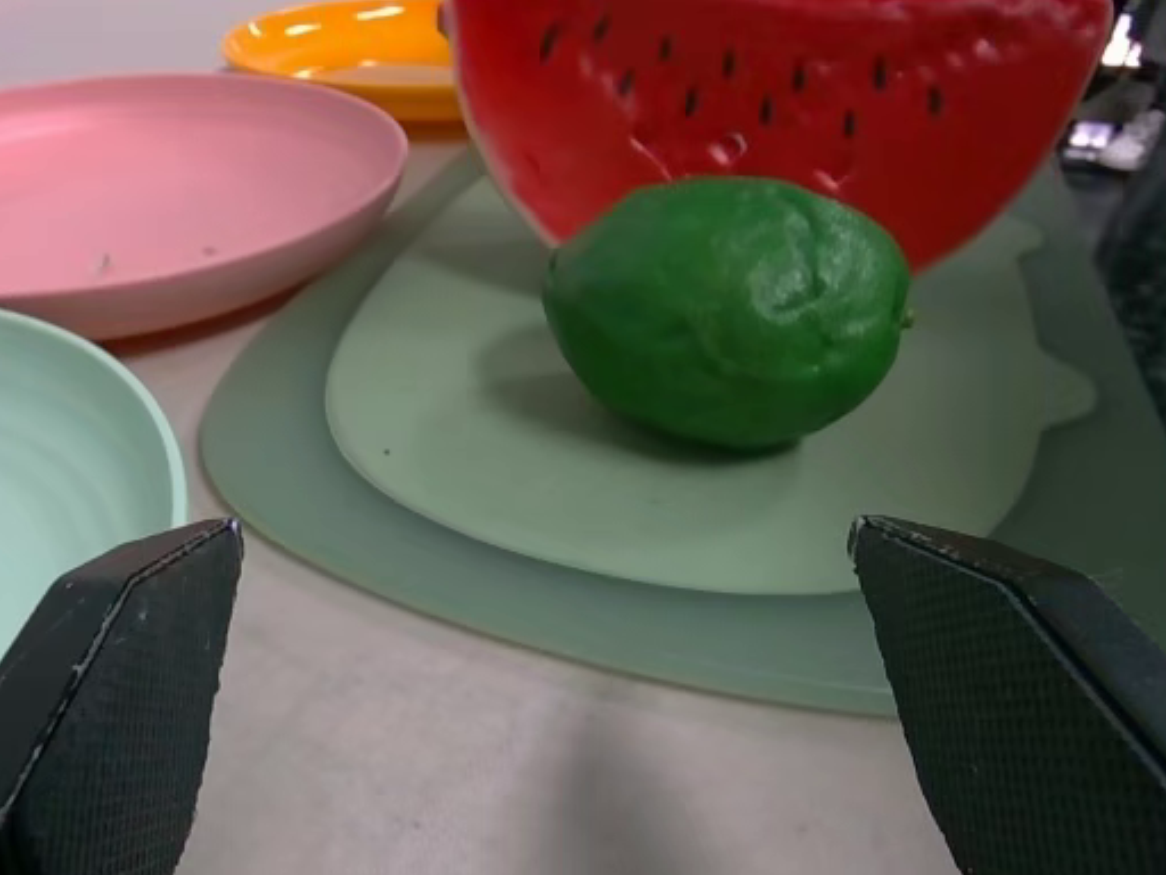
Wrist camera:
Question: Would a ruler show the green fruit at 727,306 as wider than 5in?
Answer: No.

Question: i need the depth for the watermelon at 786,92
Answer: 8.4in.

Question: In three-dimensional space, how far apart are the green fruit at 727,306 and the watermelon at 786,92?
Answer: 3.4in.

